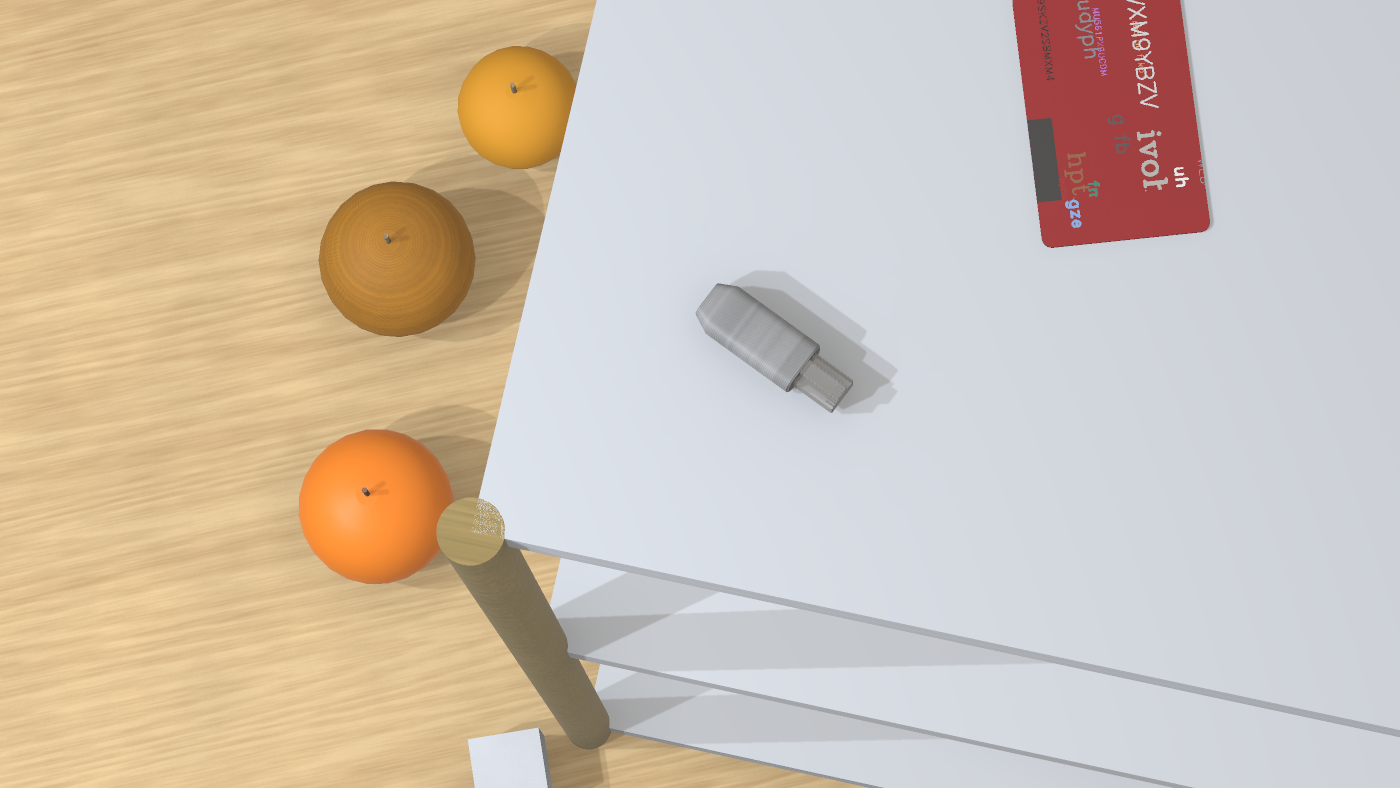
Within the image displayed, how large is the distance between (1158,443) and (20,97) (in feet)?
2.65

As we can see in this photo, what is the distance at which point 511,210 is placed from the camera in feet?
5.48

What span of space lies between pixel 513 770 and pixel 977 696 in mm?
327

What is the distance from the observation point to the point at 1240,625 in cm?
105.3

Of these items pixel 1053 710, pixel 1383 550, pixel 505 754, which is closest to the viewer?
pixel 1383 550

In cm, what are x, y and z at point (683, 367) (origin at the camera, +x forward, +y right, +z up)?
(107.6, -0.5, 0.8)

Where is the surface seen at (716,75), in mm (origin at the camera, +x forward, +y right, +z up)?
(1096, 5, 103)

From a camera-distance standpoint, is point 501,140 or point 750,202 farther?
point 501,140

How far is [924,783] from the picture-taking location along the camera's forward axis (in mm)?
1590

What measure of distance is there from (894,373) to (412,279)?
56.3cm

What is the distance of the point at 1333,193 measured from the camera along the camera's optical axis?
108.1cm

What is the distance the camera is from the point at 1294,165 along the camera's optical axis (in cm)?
108.3

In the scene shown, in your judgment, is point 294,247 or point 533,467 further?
point 294,247

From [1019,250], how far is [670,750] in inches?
23.09

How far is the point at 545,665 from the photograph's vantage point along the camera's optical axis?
51.67 inches

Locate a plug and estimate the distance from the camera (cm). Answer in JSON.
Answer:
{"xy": [771, 345], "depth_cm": 106.5}

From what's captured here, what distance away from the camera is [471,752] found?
158.3 centimetres

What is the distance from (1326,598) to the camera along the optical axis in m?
1.05
